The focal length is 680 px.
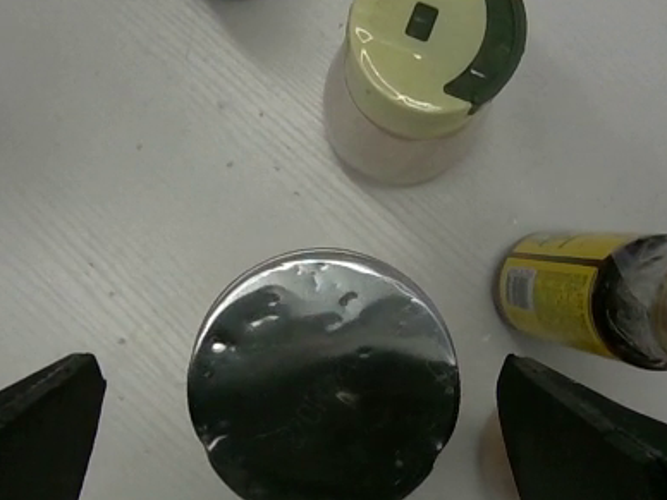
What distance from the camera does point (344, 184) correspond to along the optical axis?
0.29m

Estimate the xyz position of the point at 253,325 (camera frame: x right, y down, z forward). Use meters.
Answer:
(-0.016, 0.015, 0.136)

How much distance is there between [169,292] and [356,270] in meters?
0.17

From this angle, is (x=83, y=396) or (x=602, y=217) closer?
(x=83, y=396)

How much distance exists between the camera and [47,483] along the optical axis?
11.6cm

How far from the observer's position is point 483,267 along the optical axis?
286 mm

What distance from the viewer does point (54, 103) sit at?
0.28 meters

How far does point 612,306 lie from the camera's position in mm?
180

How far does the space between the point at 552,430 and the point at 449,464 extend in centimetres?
18.2

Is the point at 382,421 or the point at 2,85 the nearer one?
the point at 382,421

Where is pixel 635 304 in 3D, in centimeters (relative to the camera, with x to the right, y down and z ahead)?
(7.3, 1.4, 16.8)

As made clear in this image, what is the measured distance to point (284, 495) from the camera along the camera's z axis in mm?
135

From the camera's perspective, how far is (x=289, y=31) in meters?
0.29

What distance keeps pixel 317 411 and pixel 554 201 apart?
0.19 m

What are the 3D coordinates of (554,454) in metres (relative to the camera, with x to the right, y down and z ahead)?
(0.037, 0.034, 0.114)

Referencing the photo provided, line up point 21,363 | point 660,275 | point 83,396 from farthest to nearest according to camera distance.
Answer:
point 21,363
point 660,275
point 83,396

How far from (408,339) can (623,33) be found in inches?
8.32

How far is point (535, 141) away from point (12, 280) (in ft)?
0.75

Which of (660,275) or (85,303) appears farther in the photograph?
(85,303)

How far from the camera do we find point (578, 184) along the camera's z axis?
0.940 feet

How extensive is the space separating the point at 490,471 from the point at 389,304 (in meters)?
0.18

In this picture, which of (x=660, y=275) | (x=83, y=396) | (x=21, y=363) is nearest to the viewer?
(x=83, y=396)

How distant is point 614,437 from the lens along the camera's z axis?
0.310ft
